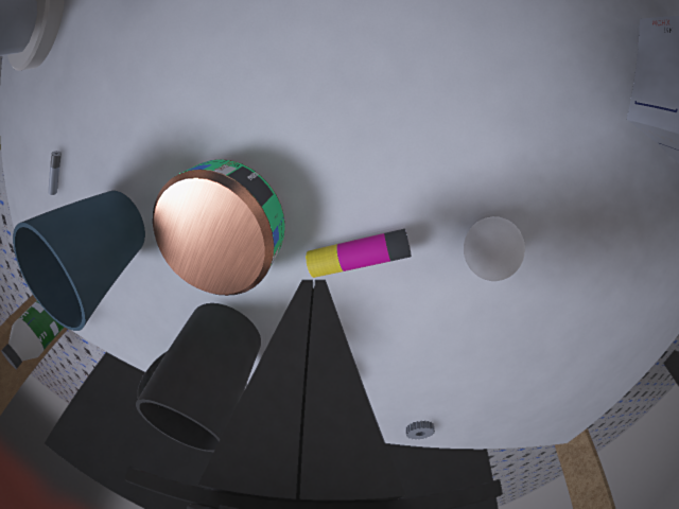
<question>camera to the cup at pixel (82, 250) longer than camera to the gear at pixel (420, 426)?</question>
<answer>No</answer>
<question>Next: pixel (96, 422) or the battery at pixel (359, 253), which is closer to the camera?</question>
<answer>The battery at pixel (359, 253)</answer>
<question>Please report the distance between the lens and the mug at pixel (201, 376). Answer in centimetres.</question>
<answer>16.9 cm</answer>
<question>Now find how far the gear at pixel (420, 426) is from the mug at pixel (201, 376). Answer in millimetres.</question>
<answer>254 mm</answer>
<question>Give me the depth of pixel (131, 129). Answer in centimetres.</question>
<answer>16.1 cm</answer>
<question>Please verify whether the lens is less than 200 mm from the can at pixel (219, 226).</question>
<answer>Yes</answer>
